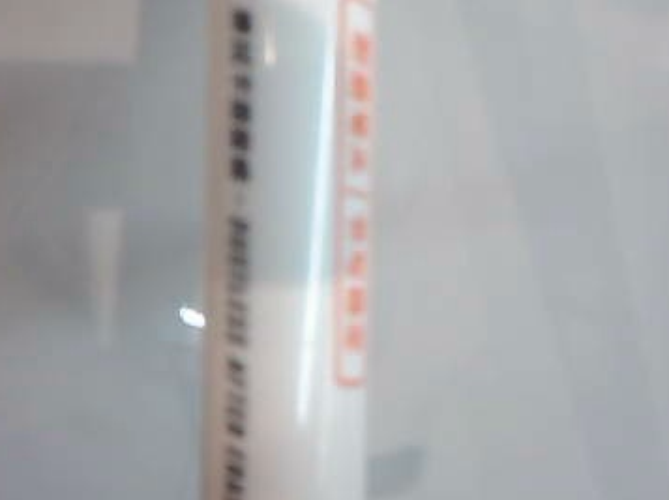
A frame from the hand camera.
- what is distance of point (225, 236) to the camera
I need it in centimetres.
- The camera is 8.0 centimetres from point (225, 236).
- Distance from point (225, 236) to point (248, 40) (centimetres)?
- I'd say 1.8 centimetres.
- Checking: how far is point (250, 390) from point (248, 49) (centimetres)?
- Approximately 3.2 centimetres.
- Report the point-to-point distance between point (252, 279) and point (300, 326). I need it in centimetres.
- ~0.6 centimetres
- Along the viewing direction, how far away is point (252, 279) (centimetres)?
- 8.0 centimetres, roughly.
- From this vantage point, how far off is point (267, 251) (centimetres)?
- 8.0 centimetres.
